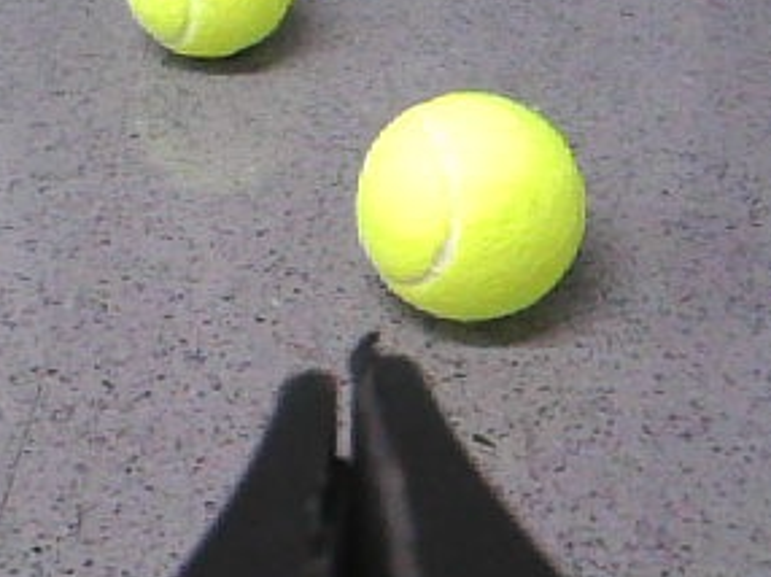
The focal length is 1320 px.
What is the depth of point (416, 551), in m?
0.08
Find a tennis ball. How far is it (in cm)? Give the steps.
Pixel: (473, 184)
Opposite edges: (357, 206), (583, 206)
Size in the image = 583 - 357 = 226 px
Physical size ~ 6.5 cm
Distance from the camera = focal length * physical size / size in the image = 1320 * 6.5 / 226 = 38.0 cm
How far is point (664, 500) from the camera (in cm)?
33.6
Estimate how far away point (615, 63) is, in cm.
54.3
